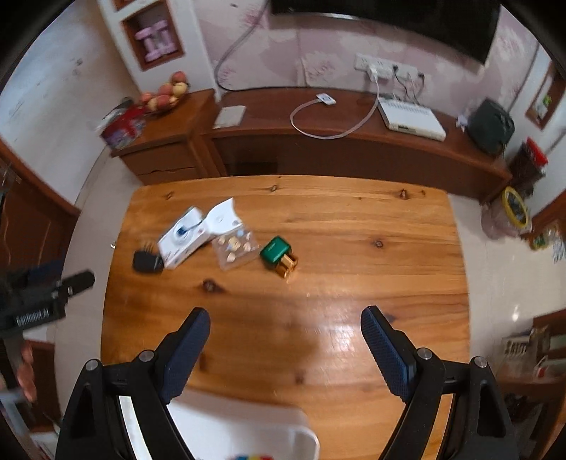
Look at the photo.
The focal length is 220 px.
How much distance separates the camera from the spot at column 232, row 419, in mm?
164 mm
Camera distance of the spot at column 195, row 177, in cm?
98.0 cm
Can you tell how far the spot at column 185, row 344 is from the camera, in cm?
8.2 cm
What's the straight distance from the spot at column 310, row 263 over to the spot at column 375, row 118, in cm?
88.8 cm
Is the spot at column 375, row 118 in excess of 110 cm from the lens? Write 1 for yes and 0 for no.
0
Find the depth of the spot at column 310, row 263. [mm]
303 mm
